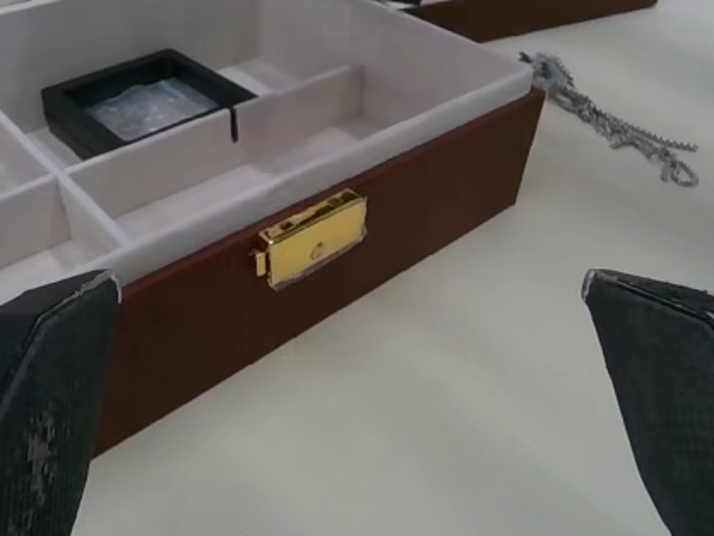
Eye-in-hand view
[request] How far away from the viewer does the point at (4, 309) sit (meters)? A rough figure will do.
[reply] Roughly 0.07 m
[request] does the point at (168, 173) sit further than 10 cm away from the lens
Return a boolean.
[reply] True
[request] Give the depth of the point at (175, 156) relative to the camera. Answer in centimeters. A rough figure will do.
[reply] Roughly 24 cm
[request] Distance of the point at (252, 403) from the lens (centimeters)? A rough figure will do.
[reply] Roughly 19 cm
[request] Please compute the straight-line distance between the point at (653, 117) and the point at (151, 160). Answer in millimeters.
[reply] Roughly 238 mm
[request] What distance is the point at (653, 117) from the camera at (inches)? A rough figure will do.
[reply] Roughly 13 in
